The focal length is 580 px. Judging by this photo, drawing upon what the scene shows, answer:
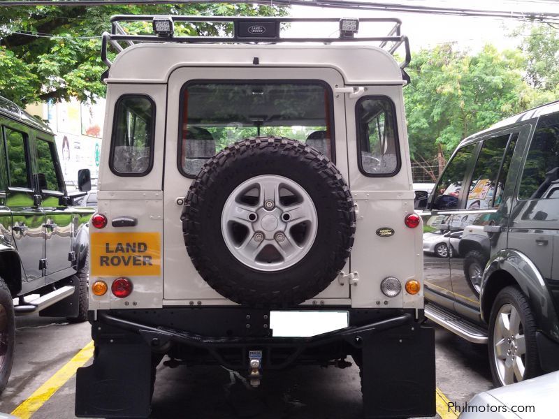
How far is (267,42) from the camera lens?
407 cm

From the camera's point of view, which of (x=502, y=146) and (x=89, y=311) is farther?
(x=502, y=146)

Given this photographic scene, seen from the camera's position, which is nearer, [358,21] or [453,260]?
[358,21]

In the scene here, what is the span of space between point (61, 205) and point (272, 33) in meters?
4.41

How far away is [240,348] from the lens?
364 centimetres

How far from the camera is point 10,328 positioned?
478 centimetres

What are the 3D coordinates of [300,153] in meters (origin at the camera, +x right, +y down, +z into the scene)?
(0.12, -0.32, 3.29)

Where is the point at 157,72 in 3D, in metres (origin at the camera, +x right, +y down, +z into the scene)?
(-0.79, -0.89, 3.75)

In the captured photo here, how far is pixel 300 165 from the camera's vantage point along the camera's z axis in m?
3.29

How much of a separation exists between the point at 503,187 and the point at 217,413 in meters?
2.92

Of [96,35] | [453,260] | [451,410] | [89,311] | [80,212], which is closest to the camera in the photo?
[89,311]

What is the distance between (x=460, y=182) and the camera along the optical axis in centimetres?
593

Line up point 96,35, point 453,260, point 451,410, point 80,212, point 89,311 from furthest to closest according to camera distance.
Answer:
point 96,35
point 80,212
point 453,260
point 451,410
point 89,311

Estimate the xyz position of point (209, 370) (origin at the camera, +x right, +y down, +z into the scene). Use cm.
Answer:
(-65, 150, 535)

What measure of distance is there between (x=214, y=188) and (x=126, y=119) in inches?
38.3

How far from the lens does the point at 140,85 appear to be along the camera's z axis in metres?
3.76

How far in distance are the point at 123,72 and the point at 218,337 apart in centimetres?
181

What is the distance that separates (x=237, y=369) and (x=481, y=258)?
240 cm

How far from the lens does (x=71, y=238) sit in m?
7.29

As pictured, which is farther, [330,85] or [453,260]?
[453,260]

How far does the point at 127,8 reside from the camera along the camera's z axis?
1259 cm

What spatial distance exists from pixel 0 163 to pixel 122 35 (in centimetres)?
245

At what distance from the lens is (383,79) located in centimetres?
381
